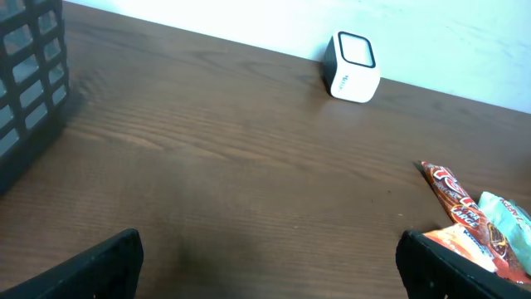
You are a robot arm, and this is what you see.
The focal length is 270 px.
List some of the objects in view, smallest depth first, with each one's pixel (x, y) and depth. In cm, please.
- dark gray plastic basket: [34, 72], 20.5 cm
- red brown candy wrapper: [462, 210], 33.8 cm
- white cube device: [351, 72], 47.5 cm

